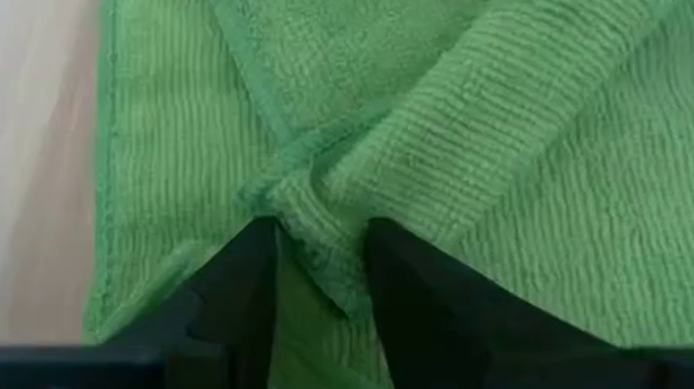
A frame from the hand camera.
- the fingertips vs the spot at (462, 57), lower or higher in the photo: lower
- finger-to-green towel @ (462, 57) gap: 4.9 cm
